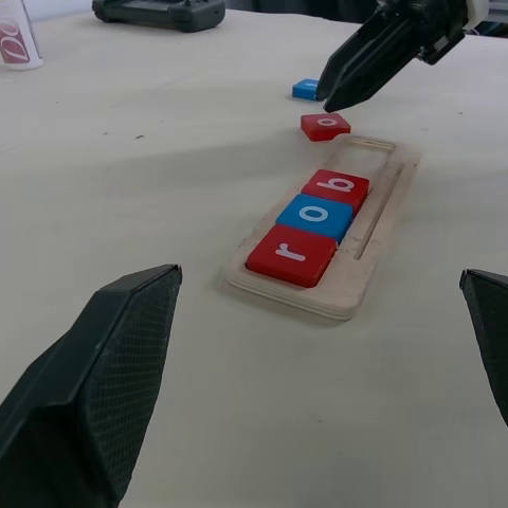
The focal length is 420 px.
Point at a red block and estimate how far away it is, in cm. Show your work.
Position in the image: (291, 254)
Endpoints: (258, 244), (327, 265)
Size in the image = sqrt((327 - 258)**2 + (265 - 244)**2) = 72 px
Actual size ~ 3.3 cm
Depth = focal length * actual size / size in the image = 420 * 3.3 / 72 = 19.2 cm
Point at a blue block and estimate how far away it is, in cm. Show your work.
Position in the image: (327, 217)
Endpoints: (287, 206), (349, 225)
Size in the image = sqrt((349 - 287)**2 + (225 - 206)**2) = 65 px
Actual size ~ 3.4 cm
Depth = focal length * actual size / size in the image = 420 * 3.4 / 65 = 22.0 cm
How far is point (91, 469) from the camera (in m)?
0.061
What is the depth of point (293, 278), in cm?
18.1
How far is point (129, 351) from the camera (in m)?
0.070
